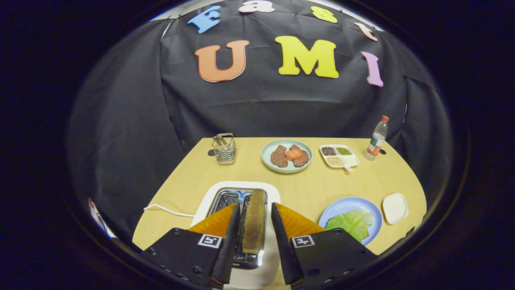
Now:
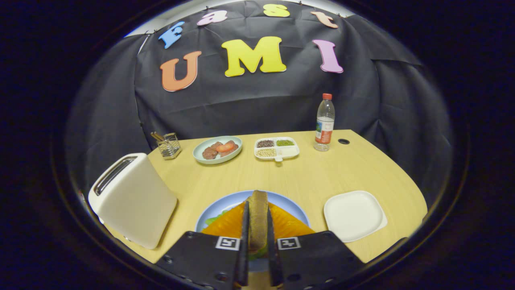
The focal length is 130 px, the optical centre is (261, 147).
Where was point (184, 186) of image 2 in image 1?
hidden
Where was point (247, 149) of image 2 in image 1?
[314, 156]
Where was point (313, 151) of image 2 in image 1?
[365, 160]
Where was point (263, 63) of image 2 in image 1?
[318, 67]
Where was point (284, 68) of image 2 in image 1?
[336, 75]
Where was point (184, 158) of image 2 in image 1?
[245, 163]
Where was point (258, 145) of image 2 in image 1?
[323, 152]
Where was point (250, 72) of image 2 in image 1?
[305, 74]
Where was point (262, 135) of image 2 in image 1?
[318, 141]
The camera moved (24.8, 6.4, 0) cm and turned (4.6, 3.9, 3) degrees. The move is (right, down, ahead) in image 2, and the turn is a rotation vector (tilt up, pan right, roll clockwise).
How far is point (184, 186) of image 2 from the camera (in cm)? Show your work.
Same point in image 1: hidden, so can't triangulate
Depth by eye ≈ 32.8 cm
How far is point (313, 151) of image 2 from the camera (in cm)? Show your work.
Same point in image 1: (365, 160)
Lens distortion: too large to triangulate
Depth by eye ≈ 48.1 cm
